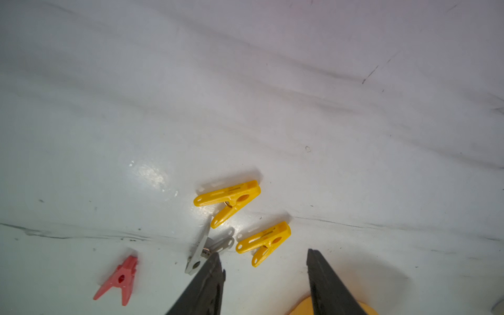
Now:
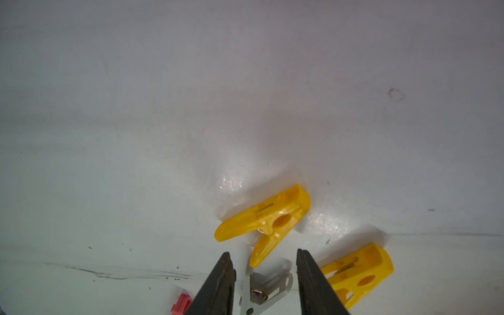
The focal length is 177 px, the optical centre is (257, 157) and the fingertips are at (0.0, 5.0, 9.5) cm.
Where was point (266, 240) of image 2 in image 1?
[227, 210]
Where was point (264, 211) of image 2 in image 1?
[233, 191]
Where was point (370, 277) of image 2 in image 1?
[279, 238]
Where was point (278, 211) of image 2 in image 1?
[243, 192]
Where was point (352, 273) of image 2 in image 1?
[270, 236]
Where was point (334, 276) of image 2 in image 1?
[260, 238]
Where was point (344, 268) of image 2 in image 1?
[267, 233]
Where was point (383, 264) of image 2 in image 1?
[286, 230]
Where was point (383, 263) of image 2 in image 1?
[287, 230]
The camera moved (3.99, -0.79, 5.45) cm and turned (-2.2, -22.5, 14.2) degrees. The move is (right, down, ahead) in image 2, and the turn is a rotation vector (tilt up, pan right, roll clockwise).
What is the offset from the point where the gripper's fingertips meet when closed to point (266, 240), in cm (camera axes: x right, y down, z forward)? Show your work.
Same point in image 1: (227, 210)
Lens distortion: small
Corrected for the turn = (227, 210) rotated by (2.2, 22.5, -14.2) degrees = (310, 201)
Parallax in x = 310 - 266 = 44 px
Pixels from centre = 310 - 257 = 53 px
Depth = (focal length · move right - pixels from centre · move ahead) / parallax = (177 · 3.99 - 53 · 5.45) / 44 = (706.23 - 288.85) / 44 = 417.38 / 44 = 9.5 cm
Right of the camera ≈ 0.5 cm
Down from the camera ≈ 4.2 cm
From the fingertips = (right, down, depth) - fingertips = (0.5, 4.2, 9.5) - (0.0, 5.0, 9.5) = (0.5, -0.8, 0.0) cm
Between the fingers? yes
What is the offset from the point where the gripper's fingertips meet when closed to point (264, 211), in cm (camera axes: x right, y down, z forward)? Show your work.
Same point in image 1: (233, 191)
Lens distortion: small
Corrected for the turn = (233, 191) rotated by (2.2, 22.5, -14.2) degrees = (312, 181)
Parallax in x = 312 - 264 = 48 px
Pixels from centre = 312 - 257 = 55 px
Depth = (focal length · move right - pixels from centre · move ahead) / parallax = (177 · 3.99 - 55 · 5.45) / 48 = (706.23 - 299.75) / 48 = 406.48 / 48 = 8.5 cm
Right of the camera ≈ 0.3 cm
Down from the camera ≈ 2.4 cm
From the fingertips = (right, down, depth) - fingertips = (0.3, 2.4, 8.5) - (0.0, 5.0, 9.5) = (0.3, -2.6, -1.0) cm
Between the fingers? no
